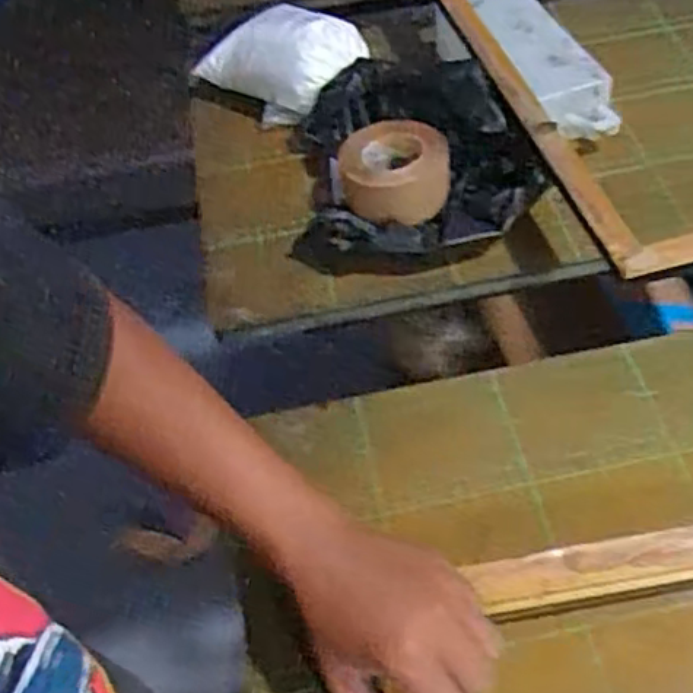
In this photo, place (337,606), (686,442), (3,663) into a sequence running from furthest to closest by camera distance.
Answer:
(686,442), (337,606), (3,663)

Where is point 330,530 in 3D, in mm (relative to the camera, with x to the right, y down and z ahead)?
(-9, 100, 483)

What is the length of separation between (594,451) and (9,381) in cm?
37.2

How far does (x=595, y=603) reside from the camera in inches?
20.58

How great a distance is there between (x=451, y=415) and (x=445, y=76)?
322 mm

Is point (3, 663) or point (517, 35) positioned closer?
point (3, 663)

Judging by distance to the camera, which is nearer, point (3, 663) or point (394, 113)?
point (3, 663)

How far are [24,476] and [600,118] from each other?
55.3 centimetres

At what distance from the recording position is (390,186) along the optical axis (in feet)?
2.435

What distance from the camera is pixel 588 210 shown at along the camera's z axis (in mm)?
646

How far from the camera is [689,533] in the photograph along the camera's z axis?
1.728 ft

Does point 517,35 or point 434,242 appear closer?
point 434,242

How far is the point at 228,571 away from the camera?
50.5 centimetres

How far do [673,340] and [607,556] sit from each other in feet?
0.693

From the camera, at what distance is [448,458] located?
61.1 cm

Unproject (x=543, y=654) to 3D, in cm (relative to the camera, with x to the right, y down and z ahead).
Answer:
(11.4, 17.8, 51.2)

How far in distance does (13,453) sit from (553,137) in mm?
462

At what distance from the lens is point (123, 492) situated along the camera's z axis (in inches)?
19.74

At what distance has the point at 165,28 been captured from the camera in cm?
91.8

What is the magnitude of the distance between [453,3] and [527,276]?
0.963ft

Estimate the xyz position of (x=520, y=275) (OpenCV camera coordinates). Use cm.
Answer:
(14.1, -5.8, 71.3)

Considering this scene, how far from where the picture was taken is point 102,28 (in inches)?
36.97

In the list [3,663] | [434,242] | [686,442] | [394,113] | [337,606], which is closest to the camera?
[3,663]
